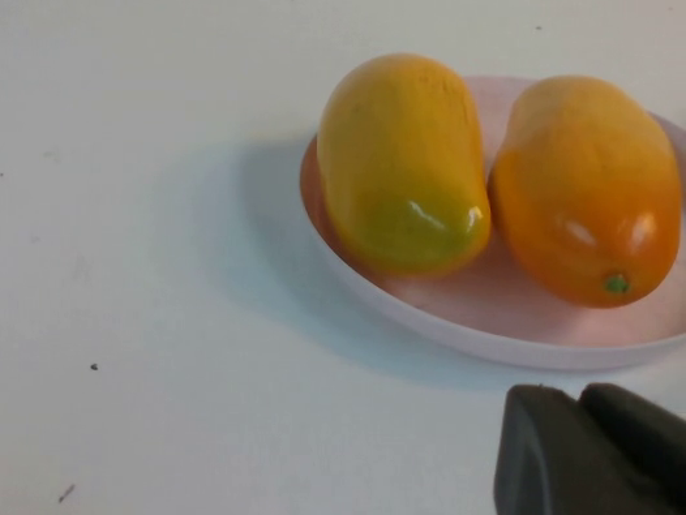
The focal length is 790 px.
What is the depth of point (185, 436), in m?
0.262
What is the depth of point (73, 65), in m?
0.456
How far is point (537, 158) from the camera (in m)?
0.286
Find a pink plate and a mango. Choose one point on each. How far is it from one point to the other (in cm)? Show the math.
Pink plate: at (487, 312), depth ≈ 29.4 cm
Mango: at (401, 146), depth ≈ 28.4 cm
Offset in the image plane ≈ 6.9 cm
Depth offset = 29.4 − 28.4 = 1.0 cm
Total distance = √(offset in the image plane² + depth offset²) = √(6.9² + 1.0²) = 7.0 cm
